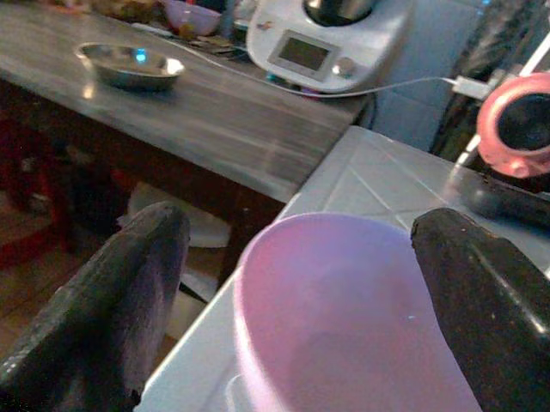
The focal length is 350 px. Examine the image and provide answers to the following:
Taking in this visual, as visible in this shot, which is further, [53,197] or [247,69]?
[53,197]

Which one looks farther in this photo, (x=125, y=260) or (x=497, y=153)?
(x=497, y=153)

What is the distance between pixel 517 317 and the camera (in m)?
0.060

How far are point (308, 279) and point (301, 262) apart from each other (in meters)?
0.011

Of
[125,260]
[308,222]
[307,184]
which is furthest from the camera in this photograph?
[307,184]

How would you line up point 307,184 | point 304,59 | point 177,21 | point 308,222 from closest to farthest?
1. point 308,222
2. point 307,184
3. point 304,59
4. point 177,21

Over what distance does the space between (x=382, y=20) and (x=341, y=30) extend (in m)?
0.082

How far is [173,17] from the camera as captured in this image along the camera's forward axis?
84.1 centimetres

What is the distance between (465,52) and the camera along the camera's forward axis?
724 mm

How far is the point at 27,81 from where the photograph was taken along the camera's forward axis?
411 millimetres

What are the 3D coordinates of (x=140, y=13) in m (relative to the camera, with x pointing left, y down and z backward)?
(0.318, -0.447, -0.822)

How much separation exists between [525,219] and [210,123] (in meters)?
0.405

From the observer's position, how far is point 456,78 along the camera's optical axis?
70.3 centimetres

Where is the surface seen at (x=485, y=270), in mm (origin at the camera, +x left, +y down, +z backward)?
(-42, 14, -69)

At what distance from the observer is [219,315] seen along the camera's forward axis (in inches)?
7.48

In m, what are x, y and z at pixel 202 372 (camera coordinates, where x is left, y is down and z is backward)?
(0.033, 0.079, -0.160)

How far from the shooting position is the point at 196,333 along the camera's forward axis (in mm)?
177

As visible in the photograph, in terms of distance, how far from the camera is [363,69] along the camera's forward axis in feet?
2.166

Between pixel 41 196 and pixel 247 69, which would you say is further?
pixel 41 196

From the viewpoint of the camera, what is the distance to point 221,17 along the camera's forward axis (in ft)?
2.962

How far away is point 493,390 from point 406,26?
0.746 m

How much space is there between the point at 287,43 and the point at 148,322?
71.4 cm
